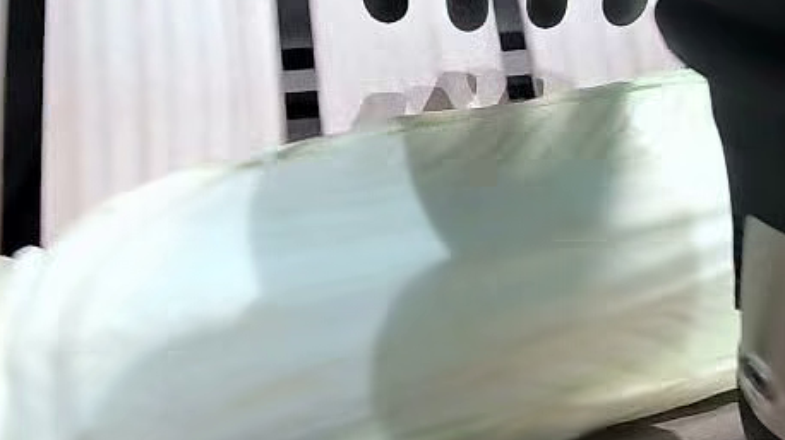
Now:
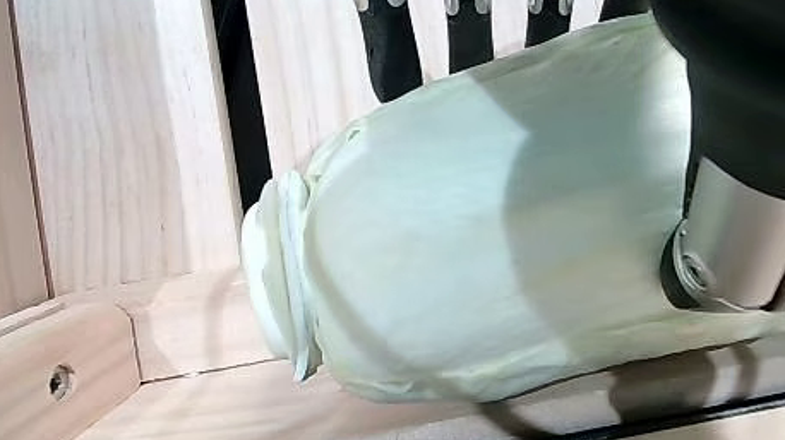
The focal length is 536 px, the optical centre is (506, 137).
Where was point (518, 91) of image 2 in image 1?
moved
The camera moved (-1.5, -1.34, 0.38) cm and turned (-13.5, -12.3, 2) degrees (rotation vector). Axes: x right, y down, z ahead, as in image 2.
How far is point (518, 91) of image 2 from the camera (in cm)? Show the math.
In image 1: it moved, so can't triangulate
Depth by eye ≈ 10.2 cm
